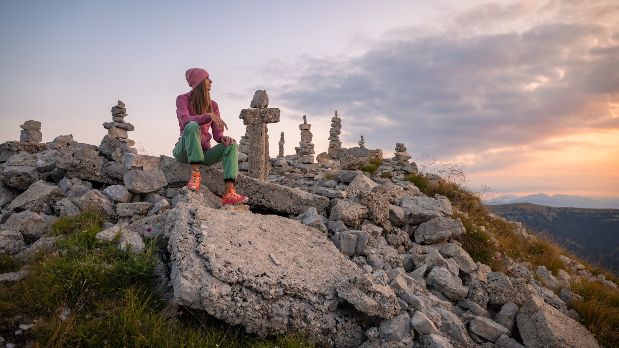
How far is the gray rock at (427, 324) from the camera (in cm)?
300.6
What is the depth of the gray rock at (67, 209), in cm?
477.7
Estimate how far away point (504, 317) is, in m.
3.842
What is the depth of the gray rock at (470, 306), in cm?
385.2
